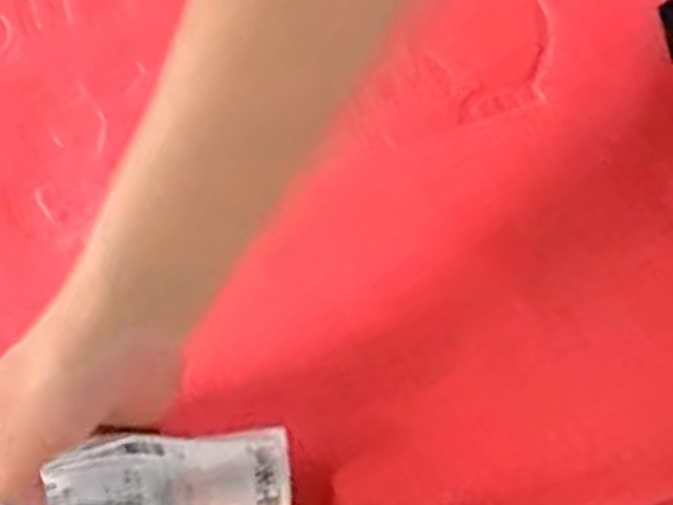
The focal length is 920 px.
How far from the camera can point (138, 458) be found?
1.277 ft

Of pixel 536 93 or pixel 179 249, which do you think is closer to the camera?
pixel 179 249

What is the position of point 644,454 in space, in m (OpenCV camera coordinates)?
(0.136, 0.089, 0.409)

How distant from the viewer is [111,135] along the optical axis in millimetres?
506

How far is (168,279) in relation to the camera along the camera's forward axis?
342 mm

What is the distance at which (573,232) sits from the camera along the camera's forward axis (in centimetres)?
47.4

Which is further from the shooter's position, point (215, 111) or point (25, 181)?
point (25, 181)

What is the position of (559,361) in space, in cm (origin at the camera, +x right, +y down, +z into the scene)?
(10.5, 5.1, 43.5)

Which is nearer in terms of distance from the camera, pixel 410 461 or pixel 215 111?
pixel 215 111

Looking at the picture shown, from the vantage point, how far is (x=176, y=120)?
0.337 m

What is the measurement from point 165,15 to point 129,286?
0.236m

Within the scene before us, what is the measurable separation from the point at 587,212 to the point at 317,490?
7.97 inches

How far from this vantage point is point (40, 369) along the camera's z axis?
1.142 feet

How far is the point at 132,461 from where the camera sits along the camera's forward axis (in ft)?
1.278

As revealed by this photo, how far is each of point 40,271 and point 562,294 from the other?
26.7 centimetres

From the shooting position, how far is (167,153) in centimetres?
33.8

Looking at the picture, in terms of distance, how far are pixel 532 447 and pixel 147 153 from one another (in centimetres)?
21.1

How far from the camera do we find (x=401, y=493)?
398 millimetres

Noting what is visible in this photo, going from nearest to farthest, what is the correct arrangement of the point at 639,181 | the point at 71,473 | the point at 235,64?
the point at 235,64, the point at 71,473, the point at 639,181

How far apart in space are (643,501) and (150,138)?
0.256 meters

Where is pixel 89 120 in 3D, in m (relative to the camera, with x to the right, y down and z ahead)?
(-0.137, -0.073, 0.510)

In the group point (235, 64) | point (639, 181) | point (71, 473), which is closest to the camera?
point (235, 64)
